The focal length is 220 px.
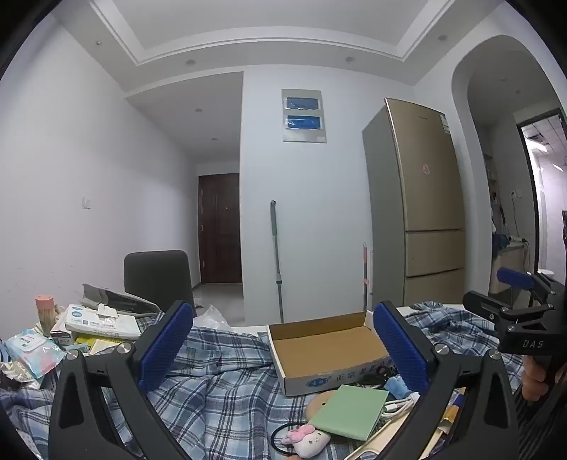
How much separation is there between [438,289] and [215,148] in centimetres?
372.2

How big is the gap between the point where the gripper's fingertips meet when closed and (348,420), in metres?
0.186

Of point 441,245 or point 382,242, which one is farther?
point 382,242

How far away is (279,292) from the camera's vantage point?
58.23 inches

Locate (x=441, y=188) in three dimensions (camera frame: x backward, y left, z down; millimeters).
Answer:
(-1034, -948, -303)

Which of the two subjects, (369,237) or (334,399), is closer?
(334,399)

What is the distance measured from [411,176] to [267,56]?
152.8 cm

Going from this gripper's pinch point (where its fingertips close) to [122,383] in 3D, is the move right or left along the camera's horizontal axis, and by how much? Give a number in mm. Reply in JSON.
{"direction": "left", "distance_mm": 55}

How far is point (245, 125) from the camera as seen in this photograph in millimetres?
1487

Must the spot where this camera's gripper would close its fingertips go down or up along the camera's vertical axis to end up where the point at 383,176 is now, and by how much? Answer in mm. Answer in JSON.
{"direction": "up", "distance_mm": 437}

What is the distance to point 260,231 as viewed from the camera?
150.0 cm

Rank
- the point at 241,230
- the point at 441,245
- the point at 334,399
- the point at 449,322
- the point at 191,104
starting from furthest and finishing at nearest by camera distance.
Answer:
the point at 191,104, the point at 241,230, the point at 441,245, the point at 449,322, the point at 334,399

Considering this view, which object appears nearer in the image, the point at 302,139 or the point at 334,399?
the point at 334,399

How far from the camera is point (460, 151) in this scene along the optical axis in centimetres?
117.9

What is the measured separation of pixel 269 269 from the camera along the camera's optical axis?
1.502m

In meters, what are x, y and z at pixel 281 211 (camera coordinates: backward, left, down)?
(-1.507, 0.009, -0.189)

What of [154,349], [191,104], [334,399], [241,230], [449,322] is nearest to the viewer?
[154,349]

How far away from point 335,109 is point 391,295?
4.793 feet

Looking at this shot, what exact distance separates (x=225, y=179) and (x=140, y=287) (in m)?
3.532

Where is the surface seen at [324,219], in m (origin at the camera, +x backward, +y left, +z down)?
(-1.519, -0.291, -0.140)

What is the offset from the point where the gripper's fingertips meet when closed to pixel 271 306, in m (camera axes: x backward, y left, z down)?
(-1.370, 0.080, 0.444)

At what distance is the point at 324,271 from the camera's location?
1.519 m

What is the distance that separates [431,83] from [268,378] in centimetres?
236.2

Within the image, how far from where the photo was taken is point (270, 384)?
0.287 meters

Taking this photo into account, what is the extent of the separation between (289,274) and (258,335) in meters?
1.048

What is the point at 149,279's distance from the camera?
88.9 cm

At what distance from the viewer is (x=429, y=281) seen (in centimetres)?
104.4
